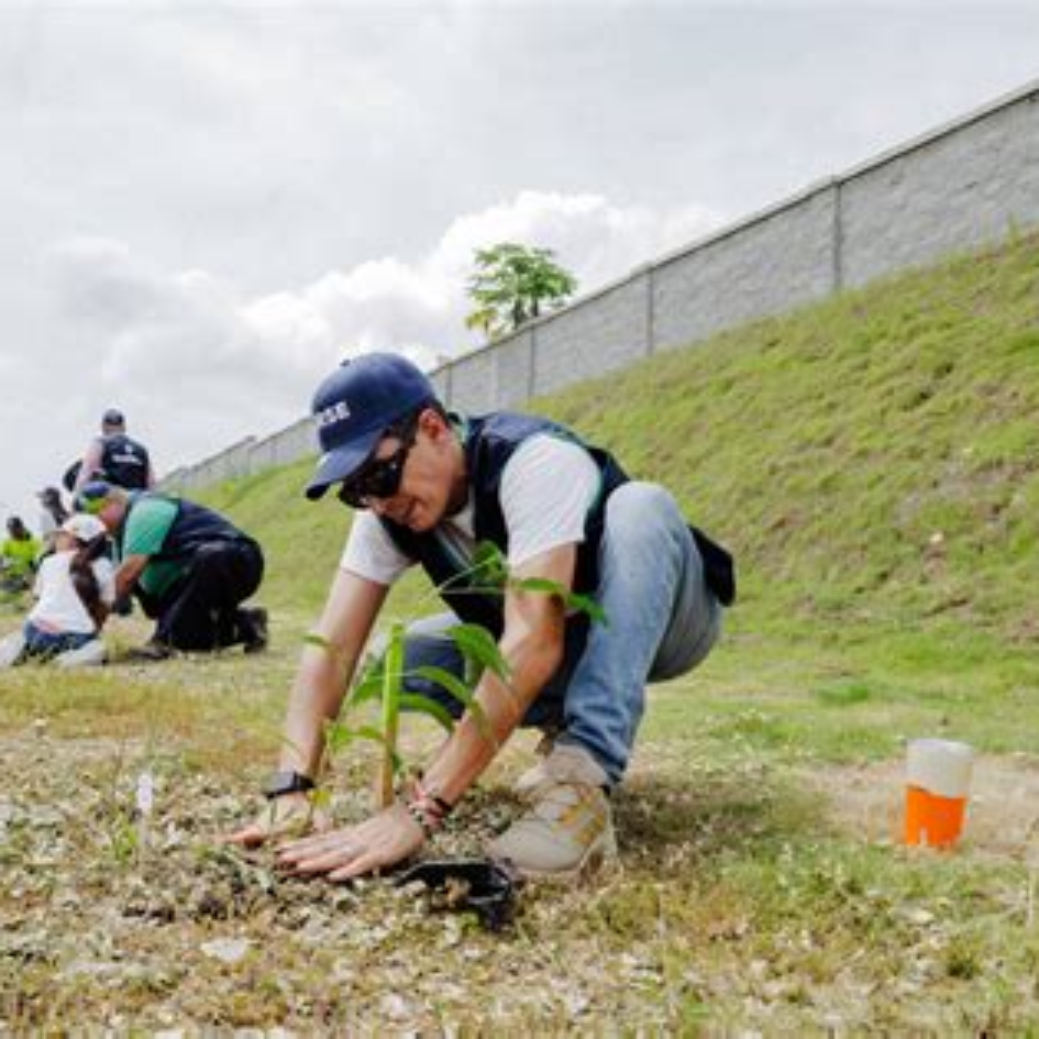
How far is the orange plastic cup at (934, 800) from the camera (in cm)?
206.1
